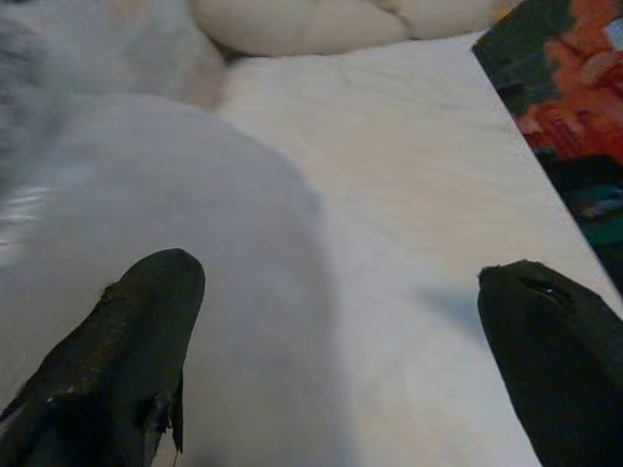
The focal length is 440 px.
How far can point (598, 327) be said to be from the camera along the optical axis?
70mm

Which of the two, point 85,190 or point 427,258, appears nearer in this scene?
point 85,190

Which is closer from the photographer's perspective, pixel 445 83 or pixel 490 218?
pixel 490 218

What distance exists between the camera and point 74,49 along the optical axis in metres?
0.40

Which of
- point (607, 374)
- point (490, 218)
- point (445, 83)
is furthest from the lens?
point (445, 83)

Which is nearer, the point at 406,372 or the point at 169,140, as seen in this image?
the point at 169,140

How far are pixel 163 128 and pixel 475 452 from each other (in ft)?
0.96

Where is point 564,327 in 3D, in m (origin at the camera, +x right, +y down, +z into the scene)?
(0.041, 0.015, 0.073)

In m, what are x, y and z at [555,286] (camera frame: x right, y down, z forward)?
(0.045, 0.010, 0.082)

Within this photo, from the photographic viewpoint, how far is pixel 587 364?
0.07 m

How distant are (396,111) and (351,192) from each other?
312mm

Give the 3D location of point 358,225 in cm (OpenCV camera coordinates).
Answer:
(5.3, -0.8, 50.1)

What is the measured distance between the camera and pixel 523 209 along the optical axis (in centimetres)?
53.0

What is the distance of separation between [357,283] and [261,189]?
0.17 m

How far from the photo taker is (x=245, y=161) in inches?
11.76

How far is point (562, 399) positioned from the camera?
7.3 centimetres

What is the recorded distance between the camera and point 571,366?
71mm

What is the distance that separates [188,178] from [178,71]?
0.50 metres

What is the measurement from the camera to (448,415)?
311 mm

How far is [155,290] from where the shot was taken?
78 millimetres

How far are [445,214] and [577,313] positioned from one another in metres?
0.46

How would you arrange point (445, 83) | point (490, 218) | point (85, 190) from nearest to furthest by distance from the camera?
point (85, 190) → point (490, 218) → point (445, 83)

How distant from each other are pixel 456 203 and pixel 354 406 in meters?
0.31
